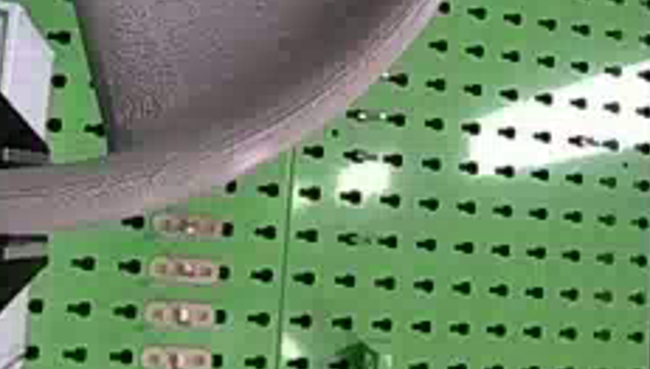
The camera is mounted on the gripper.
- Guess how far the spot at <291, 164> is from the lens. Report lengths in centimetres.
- 70.8 cm
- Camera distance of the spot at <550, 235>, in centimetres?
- 77.9 cm
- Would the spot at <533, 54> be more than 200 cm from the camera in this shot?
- No
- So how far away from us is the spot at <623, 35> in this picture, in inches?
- 32.6 in
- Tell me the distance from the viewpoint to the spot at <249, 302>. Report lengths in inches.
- 26.9 in
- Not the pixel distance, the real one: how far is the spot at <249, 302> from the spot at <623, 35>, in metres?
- 0.601 m
